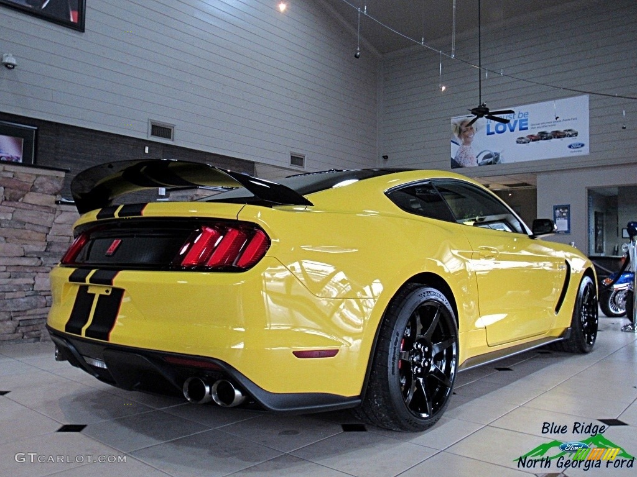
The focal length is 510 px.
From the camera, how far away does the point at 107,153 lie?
8.39 m

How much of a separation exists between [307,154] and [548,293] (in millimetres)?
9444

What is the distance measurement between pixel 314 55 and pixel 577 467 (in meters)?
11.8

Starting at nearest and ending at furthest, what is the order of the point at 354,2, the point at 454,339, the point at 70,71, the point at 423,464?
the point at 423,464 < the point at 454,339 < the point at 70,71 < the point at 354,2

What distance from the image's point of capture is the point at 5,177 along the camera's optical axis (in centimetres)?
392

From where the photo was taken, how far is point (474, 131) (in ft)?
42.3

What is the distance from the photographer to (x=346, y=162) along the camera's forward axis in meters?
13.3

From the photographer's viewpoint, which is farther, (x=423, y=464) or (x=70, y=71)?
(x=70, y=71)

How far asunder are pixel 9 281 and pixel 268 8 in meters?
8.93

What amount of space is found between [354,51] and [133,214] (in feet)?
42.4

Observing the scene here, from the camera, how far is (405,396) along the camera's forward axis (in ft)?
6.41

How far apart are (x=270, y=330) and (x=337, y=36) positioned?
41.4 feet

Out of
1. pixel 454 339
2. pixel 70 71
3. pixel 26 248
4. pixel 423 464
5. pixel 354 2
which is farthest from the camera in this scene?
pixel 354 2

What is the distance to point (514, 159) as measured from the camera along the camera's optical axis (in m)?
12.2

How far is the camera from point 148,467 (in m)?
1.62

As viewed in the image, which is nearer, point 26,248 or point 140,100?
point 26,248

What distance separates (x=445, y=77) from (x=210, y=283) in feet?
43.2

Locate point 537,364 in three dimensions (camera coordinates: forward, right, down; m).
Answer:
(3.40, 1.46, 0.84)

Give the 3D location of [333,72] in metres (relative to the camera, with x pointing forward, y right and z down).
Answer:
(12.78, 0.37, -4.17)

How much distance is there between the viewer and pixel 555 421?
2.14m

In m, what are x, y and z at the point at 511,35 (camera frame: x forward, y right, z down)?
(12.38, 4.69, -4.96)

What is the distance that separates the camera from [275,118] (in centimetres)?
1125

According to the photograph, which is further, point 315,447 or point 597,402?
point 597,402
